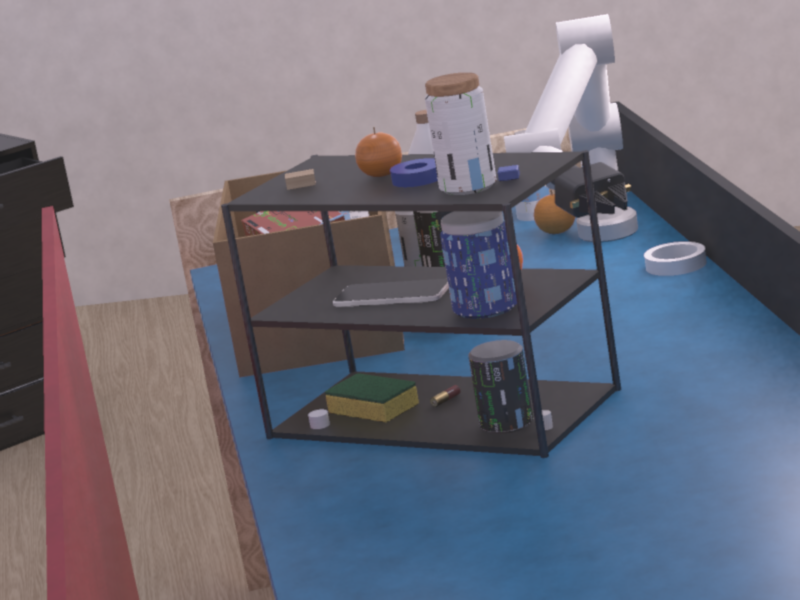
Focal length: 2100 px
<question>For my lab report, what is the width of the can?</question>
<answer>approx. 0.2 ft</answer>
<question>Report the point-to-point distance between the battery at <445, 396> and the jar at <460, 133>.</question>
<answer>approx. 1.5 ft</answer>
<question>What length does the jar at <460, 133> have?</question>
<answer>approx. 0.5 ft</answer>
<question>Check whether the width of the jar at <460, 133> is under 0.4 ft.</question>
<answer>yes</answer>
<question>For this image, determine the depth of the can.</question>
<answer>approx. 9.2 ft</answer>
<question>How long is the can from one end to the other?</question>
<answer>approx. 0.4 ft</answer>
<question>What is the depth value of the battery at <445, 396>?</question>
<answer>approx. 9.8 ft</answer>
